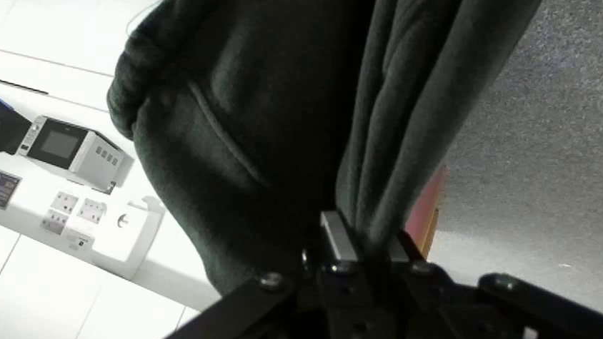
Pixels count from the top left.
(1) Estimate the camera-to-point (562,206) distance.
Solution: 347 cm
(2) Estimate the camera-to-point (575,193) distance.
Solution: 325 cm
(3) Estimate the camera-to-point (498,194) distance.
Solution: 366 cm
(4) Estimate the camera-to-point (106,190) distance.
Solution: 267 cm
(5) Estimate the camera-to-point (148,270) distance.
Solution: 253 cm
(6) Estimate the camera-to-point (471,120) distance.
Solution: 289 cm
